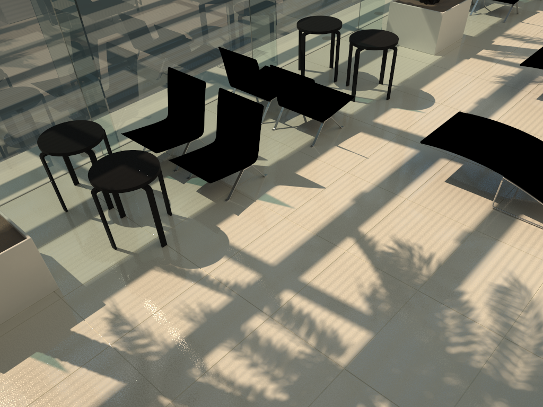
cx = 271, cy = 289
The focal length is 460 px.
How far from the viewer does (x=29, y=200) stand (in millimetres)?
5438

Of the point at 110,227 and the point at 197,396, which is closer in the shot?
the point at 197,396

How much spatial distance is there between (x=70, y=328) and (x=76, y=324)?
0.05m

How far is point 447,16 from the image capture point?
754 centimetres

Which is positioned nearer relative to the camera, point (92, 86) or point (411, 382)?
point (411, 382)

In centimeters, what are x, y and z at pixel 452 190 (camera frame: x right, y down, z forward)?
(207, -113, 530)

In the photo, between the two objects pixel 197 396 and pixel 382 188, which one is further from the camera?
pixel 382 188

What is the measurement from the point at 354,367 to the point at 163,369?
5.12 feet

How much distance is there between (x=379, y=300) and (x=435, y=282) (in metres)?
0.59

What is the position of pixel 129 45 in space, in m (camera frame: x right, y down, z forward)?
(-1.72, -2.95, 5.59)

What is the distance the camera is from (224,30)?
6509mm

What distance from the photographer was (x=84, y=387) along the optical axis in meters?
3.71

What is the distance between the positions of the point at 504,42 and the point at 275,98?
444cm

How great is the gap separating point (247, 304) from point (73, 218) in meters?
2.40

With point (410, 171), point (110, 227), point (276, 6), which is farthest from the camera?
point (276, 6)

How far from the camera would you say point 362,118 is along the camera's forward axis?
21.3ft

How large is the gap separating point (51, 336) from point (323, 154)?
12.6 feet

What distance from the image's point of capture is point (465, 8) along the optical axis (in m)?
7.88

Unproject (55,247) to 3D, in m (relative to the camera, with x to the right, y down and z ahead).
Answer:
(-2.27, -0.44, 4.86)

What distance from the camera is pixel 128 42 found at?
18.2ft

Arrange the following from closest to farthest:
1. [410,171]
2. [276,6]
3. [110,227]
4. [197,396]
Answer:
[197,396] < [110,227] < [410,171] < [276,6]

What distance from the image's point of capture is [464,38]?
8.33m

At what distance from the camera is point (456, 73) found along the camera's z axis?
7.36 m
